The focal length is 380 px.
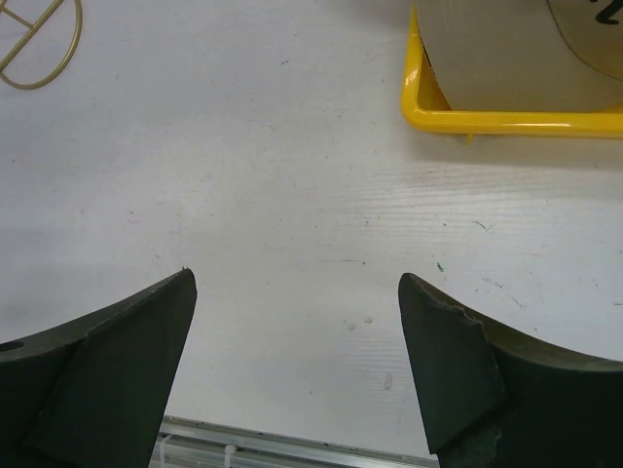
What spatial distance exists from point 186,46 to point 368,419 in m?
0.40

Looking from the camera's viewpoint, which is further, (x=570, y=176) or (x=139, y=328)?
(x=570, y=176)

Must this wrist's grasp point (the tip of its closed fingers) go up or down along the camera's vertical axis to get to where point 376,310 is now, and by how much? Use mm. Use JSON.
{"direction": "down", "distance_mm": 43}

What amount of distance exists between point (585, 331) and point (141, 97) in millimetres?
459

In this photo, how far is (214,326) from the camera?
363mm

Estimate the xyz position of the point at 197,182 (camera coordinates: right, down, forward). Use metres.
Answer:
(-0.114, -0.056, 0.378)

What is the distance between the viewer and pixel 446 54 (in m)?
0.25

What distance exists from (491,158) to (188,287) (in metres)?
0.26

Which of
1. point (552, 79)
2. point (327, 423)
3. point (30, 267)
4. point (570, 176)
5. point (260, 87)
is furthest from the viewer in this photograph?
point (30, 267)

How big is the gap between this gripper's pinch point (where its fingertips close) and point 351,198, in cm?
19.5

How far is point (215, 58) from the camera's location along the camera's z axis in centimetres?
38.0

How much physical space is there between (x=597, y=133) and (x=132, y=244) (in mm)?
404

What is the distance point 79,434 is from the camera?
7.6 cm

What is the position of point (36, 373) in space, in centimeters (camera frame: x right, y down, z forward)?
(-4.7, 2.3, 6.4)

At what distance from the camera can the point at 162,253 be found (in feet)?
1.26

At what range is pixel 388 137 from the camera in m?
0.33

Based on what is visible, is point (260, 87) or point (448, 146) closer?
point (448, 146)

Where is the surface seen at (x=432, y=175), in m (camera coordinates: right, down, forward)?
(0.100, -0.053, 0.314)

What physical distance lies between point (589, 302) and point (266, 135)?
0.30 meters

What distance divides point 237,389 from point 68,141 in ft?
1.10

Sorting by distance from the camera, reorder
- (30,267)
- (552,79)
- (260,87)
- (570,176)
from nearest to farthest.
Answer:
1. (552,79)
2. (570,176)
3. (260,87)
4. (30,267)

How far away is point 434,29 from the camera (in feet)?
0.81

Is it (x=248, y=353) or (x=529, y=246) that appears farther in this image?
(x=248, y=353)

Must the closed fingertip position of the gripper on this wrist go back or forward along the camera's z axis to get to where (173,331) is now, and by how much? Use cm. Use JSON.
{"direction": "back", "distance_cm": 2.2}

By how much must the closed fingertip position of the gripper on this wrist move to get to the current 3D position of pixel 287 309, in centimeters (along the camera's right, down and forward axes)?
(-1.5, 4.6, 19.4)

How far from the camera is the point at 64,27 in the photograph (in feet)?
1.45

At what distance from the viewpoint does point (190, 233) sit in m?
0.38
